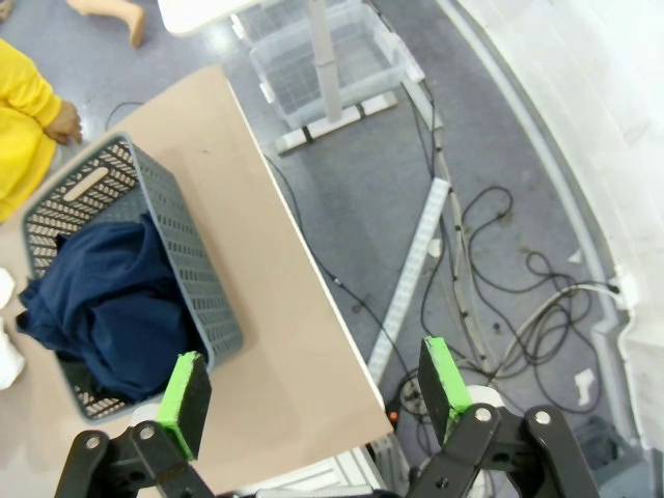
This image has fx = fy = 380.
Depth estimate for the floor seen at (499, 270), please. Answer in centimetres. Somewhere near 130 cm.
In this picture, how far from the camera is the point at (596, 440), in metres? 1.15 m from the camera.
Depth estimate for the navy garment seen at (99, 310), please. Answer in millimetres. 293 mm, roughly.
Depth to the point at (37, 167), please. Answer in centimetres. Roughly 66 cm from the viewpoint.
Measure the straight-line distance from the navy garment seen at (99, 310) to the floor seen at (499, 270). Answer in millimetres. That's roughly 1302 mm.
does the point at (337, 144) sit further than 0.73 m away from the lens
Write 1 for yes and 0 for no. 1
